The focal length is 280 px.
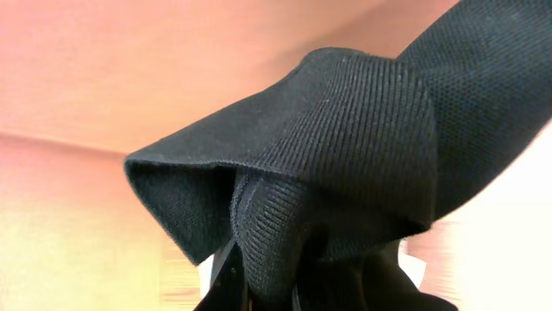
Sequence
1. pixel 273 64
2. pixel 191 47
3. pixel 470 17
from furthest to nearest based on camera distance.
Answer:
1. pixel 273 64
2. pixel 191 47
3. pixel 470 17

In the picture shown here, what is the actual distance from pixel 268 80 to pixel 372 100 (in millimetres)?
238

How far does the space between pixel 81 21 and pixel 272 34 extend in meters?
0.144

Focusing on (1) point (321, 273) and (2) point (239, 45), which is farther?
(2) point (239, 45)

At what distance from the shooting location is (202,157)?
7.9cm

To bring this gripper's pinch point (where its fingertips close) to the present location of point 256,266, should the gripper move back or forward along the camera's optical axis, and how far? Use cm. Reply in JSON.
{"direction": "back", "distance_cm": 2.4}

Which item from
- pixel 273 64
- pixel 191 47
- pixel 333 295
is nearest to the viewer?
pixel 333 295

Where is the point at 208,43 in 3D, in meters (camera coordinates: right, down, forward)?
(-0.059, -0.097, 0.240)

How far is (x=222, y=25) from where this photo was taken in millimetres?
221

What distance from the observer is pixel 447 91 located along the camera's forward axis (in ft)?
0.248

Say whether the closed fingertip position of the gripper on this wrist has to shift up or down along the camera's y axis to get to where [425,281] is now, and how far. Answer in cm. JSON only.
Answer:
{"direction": "down", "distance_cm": 12.2}

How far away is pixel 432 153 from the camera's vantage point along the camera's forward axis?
7.4 cm

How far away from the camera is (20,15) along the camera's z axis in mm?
194

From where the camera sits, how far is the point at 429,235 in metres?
0.358

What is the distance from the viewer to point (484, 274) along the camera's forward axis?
0.318 metres

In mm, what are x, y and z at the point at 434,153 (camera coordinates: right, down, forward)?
(42, -1, 74)

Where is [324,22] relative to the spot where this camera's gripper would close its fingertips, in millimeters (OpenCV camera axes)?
(40, -142, 131)

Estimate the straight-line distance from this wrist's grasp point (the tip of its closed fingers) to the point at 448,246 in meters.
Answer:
0.337

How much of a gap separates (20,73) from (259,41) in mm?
224

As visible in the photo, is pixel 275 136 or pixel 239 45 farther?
pixel 239 45

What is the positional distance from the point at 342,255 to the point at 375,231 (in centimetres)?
1.1

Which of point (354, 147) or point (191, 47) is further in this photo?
point (191, 47)

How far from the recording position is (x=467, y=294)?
1.054 ft

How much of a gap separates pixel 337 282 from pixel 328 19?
0.692ft

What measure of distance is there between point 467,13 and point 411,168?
0.169 ft

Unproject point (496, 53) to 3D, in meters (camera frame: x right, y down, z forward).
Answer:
(0.061, -0.029, 0.078)

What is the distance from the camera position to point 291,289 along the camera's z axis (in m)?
0.071
